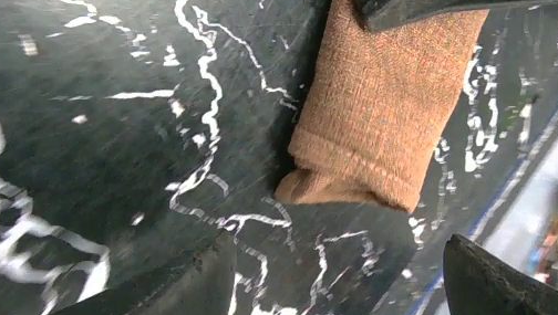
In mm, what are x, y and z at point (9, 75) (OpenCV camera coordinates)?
(-60, -18, 118)

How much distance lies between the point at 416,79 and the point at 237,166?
76 mm

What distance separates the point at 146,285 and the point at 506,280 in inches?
2.91

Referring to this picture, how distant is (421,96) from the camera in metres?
0.19

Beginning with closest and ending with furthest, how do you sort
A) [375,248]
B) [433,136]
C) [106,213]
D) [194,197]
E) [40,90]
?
[40,90] → [106,213] → [194,197] → [433,136] → [375,248]

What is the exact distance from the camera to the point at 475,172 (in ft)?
1.13

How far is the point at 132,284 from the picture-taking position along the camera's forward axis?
10.1 cm

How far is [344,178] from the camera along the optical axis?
0.18 meters

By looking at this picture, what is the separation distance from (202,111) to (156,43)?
0.03 metres

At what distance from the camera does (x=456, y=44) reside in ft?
0.64

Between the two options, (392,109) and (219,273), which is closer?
(219,273)

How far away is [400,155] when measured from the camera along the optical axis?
7.18 inches

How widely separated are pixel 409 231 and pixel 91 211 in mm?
214

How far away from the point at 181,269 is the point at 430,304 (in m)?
0.34

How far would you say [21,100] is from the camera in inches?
4.80

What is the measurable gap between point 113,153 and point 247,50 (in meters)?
0.05

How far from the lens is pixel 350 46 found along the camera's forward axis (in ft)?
0.55

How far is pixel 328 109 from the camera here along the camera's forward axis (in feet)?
0.56

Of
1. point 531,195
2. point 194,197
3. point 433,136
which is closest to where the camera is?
point 194,197

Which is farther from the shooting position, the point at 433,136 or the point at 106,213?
the point at 433,136

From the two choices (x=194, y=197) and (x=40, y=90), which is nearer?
(x=40, y=90)

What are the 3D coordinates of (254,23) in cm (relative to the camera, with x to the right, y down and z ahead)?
(-0.7, -4.2, 15.6)

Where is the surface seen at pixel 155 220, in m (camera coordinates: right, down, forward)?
(-0.040, 0.021, 0.163)
